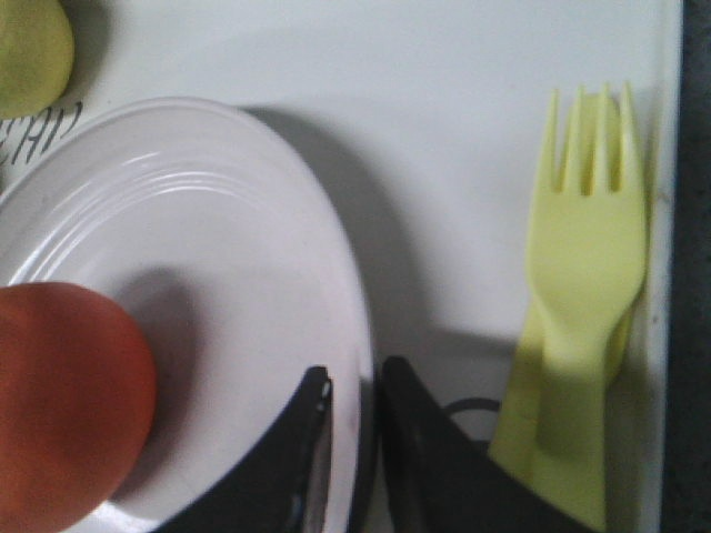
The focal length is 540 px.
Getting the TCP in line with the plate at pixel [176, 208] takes sixty millimetres to the left and twenty-two millimetres up.
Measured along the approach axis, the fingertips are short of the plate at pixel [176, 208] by seventy-six millimetres.
